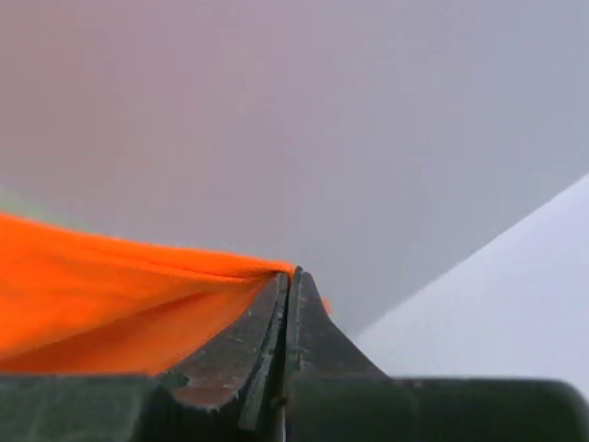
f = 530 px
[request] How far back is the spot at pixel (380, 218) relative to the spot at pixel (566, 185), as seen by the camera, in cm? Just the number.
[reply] 8.7
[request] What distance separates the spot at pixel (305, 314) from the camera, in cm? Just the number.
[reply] 10.7
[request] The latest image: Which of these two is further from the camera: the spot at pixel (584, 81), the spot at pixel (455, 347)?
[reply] spot at pixel (455, 347)
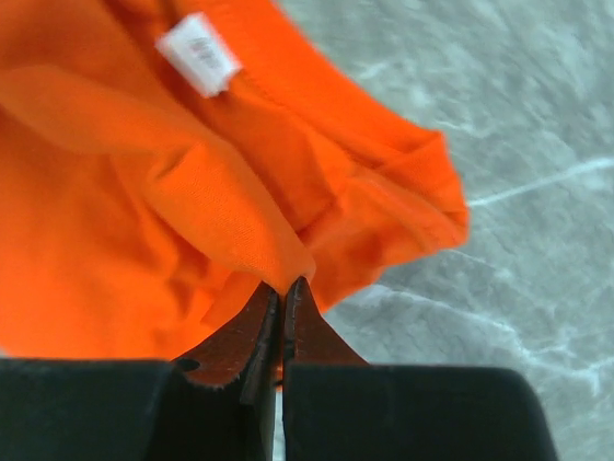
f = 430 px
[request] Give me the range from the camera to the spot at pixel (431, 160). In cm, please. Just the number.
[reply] 18.6
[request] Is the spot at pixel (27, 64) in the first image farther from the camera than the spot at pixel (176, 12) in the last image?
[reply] Yep.
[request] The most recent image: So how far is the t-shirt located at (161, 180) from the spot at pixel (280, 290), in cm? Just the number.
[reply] 6.1
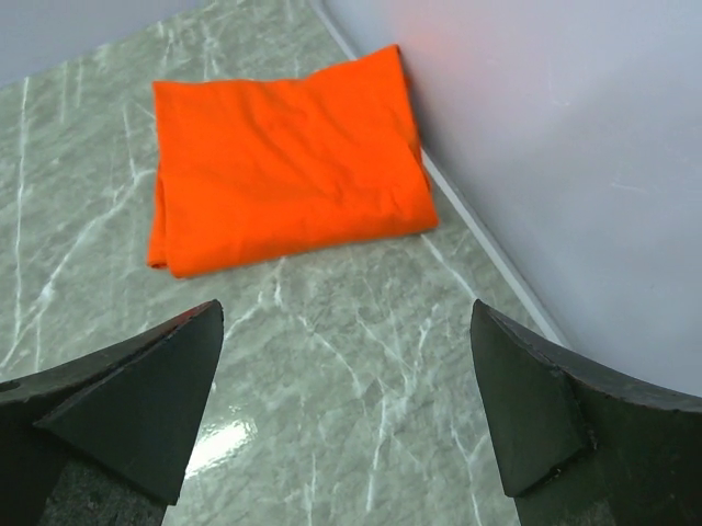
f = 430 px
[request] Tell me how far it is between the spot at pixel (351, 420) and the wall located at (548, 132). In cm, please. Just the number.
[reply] 25.3
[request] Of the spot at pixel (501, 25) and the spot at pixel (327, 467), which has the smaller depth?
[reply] spot at pixel (501, 25)
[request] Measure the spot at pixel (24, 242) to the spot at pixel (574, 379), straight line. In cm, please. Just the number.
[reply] 49.5
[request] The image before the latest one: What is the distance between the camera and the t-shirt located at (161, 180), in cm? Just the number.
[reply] 14.9
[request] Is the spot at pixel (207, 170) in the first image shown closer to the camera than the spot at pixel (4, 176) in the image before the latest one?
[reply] Nope.
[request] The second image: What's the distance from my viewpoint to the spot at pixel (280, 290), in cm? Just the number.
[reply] 12.5
